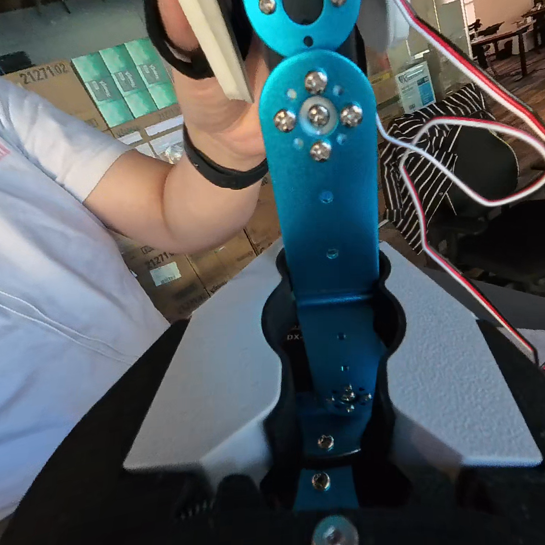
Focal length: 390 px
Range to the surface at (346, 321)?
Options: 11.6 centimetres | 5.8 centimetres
11.6 centimetres
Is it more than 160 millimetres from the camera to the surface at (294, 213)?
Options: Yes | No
No
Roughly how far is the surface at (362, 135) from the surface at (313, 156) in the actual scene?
1.2 centimetres.
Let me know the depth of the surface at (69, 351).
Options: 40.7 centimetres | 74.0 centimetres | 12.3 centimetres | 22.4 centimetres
40.7 centimetres
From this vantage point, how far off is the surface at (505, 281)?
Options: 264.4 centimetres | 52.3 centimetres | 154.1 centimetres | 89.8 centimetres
154.1 centimetres
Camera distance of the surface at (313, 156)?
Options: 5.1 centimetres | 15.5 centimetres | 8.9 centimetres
8.9 centimetres
